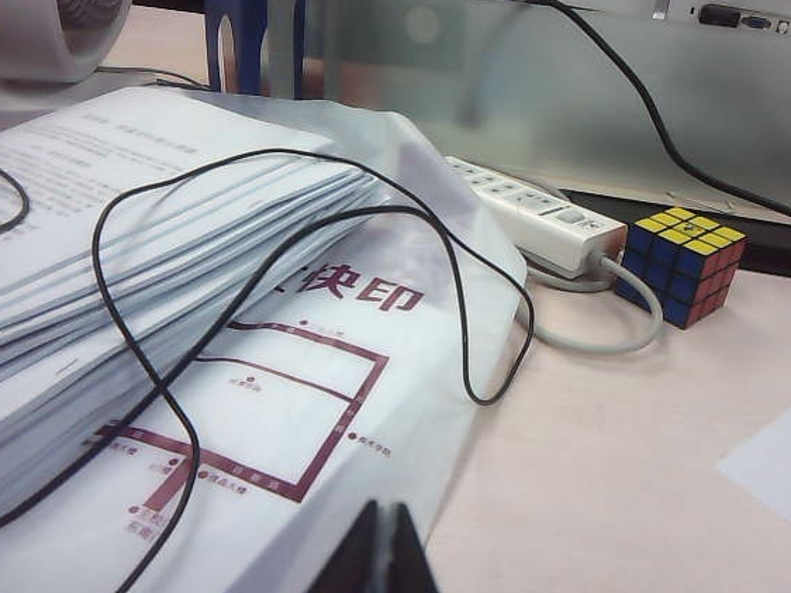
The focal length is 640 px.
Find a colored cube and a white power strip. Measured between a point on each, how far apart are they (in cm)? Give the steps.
Colored cube: pixel (684, 254), depth ≈ 41.6 cm
White power strip: pixel (566, 237), depth ≈ 45.0 cm
Difference across the image ≈ 7.1 cm
Depth difference = 45.0 - 41.6 = 3.4 cm
Total distance = √(difference across the image² + depth difference²) = √(7.1² + 3.4²) = 7.9 cm
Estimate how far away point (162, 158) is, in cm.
39.9
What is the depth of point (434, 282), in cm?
39.7
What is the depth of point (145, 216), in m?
0.33
